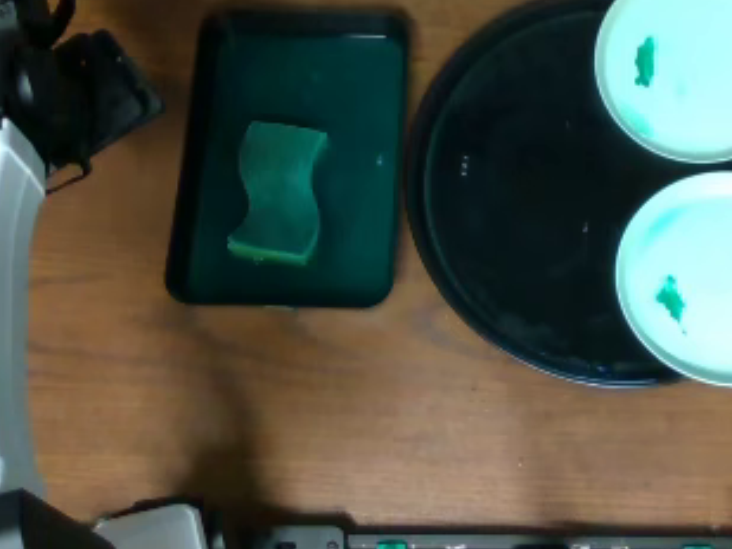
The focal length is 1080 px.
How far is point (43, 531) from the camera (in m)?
0.41
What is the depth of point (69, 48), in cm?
69.3
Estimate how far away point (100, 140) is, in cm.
69.4
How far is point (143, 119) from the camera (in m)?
0.72
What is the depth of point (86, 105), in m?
0.67
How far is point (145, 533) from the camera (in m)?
0.62
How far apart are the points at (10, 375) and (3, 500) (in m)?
0.07
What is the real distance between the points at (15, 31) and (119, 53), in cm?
19.0
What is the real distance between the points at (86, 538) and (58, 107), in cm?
21.9
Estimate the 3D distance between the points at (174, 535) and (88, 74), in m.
0.29
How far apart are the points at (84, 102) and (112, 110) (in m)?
0.03
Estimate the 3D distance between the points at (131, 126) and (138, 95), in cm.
2.6
